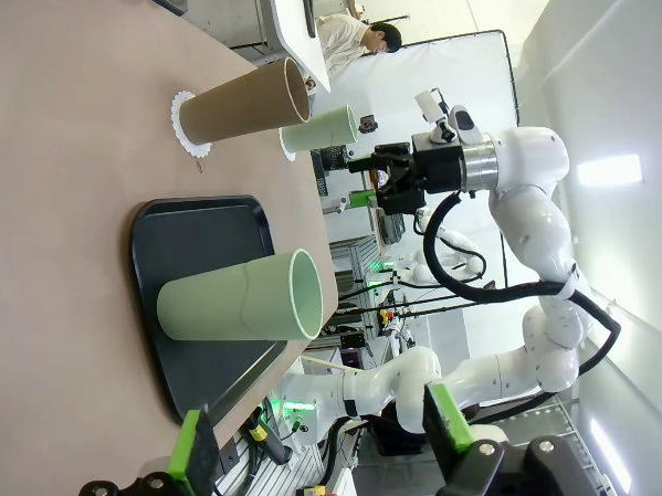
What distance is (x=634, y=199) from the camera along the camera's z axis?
2391 millimetres

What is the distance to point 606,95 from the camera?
8.156 ft

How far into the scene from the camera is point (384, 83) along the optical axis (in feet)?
10.027

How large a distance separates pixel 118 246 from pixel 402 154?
415mm

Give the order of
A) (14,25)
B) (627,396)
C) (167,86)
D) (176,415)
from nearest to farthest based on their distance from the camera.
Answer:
(14,25)
(176,415)
(167,86)
(627,396)

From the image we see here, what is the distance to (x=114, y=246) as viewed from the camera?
341 millimetres

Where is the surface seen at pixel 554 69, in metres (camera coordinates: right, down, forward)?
(2.166, -1.736, 3.200)

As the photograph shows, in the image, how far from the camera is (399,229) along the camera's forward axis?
2.403m

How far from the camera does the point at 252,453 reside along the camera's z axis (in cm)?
77.3

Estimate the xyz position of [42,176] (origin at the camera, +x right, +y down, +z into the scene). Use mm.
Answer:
(-234, -59, 263)

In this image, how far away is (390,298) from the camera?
2.430m

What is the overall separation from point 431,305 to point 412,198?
2.271 m

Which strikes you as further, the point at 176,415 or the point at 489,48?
the point at 489,48

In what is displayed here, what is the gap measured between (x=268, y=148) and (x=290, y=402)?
591mm

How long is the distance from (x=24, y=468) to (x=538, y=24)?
4484 mm

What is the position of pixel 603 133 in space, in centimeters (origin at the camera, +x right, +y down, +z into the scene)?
(223.2, -94.3, 265.4)

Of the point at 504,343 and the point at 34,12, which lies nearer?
the point at 34,12

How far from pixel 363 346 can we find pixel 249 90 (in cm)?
233.3

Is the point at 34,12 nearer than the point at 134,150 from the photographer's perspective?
Yes

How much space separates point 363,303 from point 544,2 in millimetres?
3564

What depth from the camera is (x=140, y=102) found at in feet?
1.312

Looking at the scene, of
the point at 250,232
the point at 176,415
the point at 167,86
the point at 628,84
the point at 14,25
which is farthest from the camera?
the point at 628,84

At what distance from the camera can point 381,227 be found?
2.272 metres
